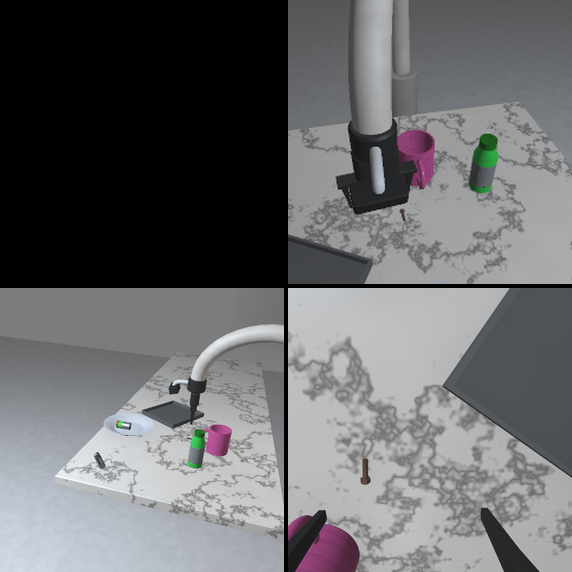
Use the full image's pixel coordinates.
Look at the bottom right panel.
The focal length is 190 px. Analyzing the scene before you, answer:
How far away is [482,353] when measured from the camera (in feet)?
0.464

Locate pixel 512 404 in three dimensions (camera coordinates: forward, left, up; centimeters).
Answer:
(15.3, -6.5, 2.0)

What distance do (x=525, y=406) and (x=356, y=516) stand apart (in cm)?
17.8

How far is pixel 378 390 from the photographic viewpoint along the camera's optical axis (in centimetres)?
14.4

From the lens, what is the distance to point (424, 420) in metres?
0.153

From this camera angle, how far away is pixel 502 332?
0.139 m

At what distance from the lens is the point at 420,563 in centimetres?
19.0

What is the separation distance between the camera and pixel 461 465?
0.166 m

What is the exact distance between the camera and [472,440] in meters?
0.161

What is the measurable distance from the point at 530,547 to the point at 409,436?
0.542 feet

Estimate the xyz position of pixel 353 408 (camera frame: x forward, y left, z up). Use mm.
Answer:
(146, 62, 18)

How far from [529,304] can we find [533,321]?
0.012 meters

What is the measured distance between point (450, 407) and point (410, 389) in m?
0.036

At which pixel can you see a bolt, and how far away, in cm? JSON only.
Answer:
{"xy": [365, 472], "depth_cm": 15.4}

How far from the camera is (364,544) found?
0.180 meters
